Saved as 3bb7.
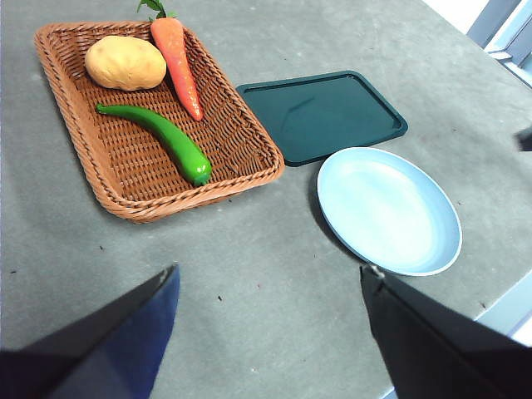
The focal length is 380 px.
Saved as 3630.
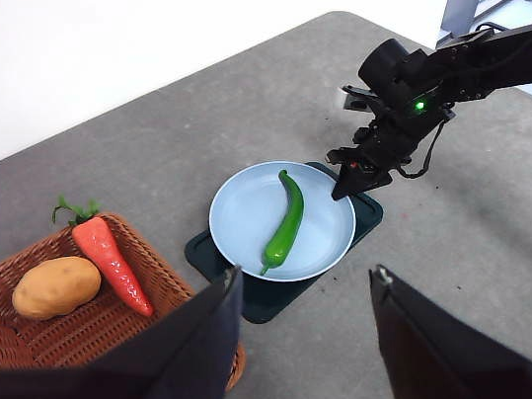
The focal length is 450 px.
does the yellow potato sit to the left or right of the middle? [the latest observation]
left
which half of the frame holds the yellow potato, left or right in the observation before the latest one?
left
